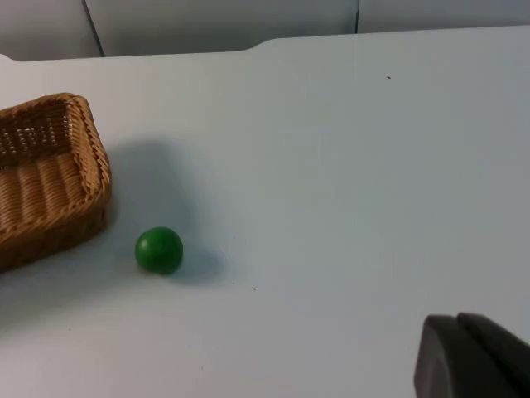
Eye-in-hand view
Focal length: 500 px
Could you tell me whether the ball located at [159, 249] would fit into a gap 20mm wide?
no
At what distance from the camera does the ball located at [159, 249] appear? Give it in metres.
approx. 0.457m
